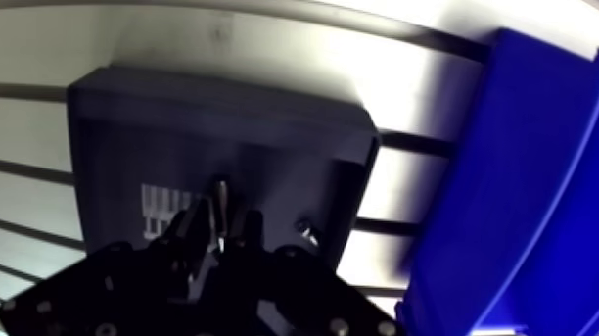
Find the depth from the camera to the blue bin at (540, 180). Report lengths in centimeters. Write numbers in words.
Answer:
eleven centimetres
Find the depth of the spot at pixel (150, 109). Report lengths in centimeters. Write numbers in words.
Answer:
thirteen centimetres
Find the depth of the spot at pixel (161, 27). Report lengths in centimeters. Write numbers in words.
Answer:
fourteen centimetres
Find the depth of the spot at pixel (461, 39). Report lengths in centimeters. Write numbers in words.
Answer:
fifteen centimetres
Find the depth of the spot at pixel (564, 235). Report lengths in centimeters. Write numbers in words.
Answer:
eighteen centimetres
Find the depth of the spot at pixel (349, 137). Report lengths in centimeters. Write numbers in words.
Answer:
fourteen centimetres
